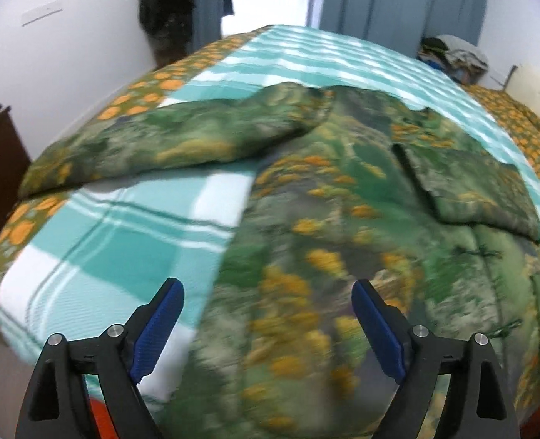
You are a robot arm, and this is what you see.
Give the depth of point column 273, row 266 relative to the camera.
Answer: Roughly 15.3cm.
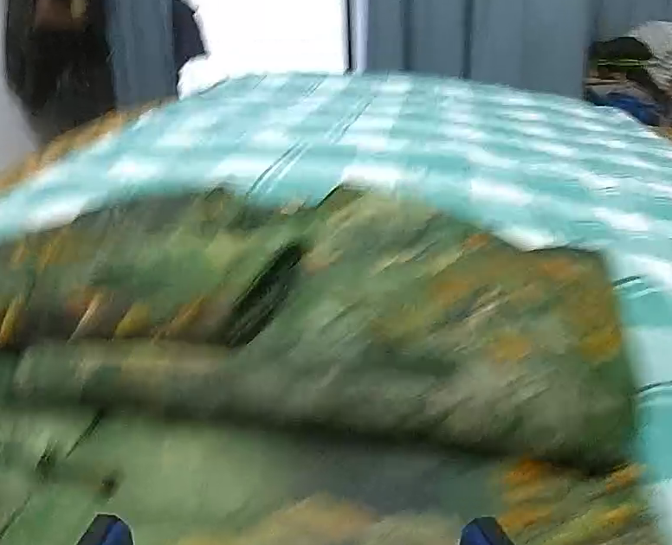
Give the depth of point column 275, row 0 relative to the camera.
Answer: Roughly 285.0cm.
